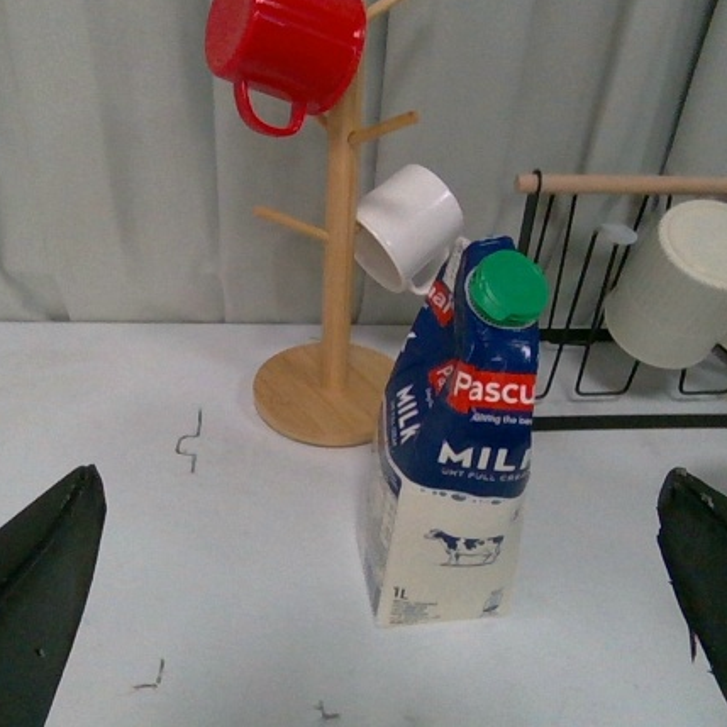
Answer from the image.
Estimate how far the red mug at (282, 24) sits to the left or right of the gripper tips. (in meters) I'd say 0.021 meters left.
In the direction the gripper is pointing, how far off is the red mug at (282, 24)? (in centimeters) Something like 30.7 centimeters.
